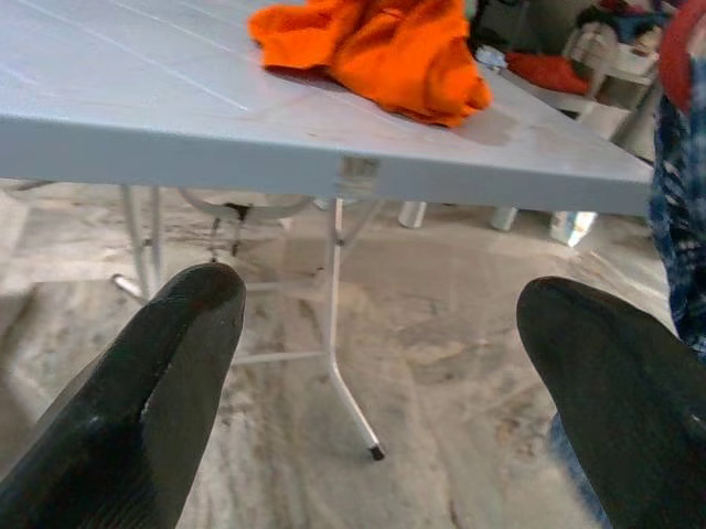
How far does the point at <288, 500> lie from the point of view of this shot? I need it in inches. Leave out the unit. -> 32.9
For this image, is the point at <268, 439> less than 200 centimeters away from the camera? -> Yes
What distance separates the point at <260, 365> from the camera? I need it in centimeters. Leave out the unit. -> 105.3
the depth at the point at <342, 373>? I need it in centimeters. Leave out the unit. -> 108.5
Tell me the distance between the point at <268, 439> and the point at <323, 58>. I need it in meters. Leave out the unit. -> 0.749
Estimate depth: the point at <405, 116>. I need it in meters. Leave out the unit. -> 0.451
